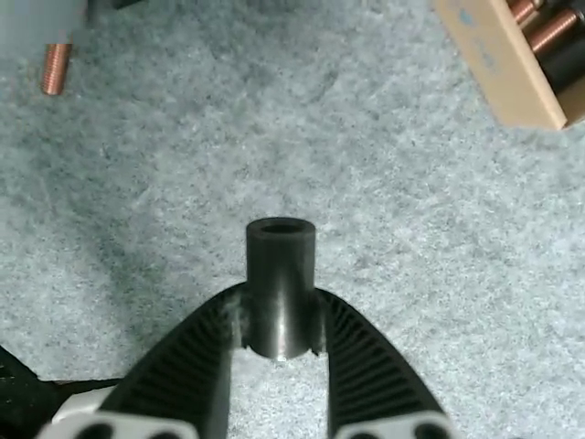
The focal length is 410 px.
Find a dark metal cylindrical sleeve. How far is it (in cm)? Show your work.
Pixel: (279, 242)
Edges: (248, 288), (313, 288)
Apparent span = 313 - 248 = 65 px
Physical span ≈ 1.9 cm
Distance = focal length × physical span / apparent span = 410 × 1.9 / 65 = 12.0 cm
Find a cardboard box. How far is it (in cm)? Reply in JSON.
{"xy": [488, 37], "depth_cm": 18.0}
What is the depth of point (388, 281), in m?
0.249
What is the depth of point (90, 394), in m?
0.254
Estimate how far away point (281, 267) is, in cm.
11.1
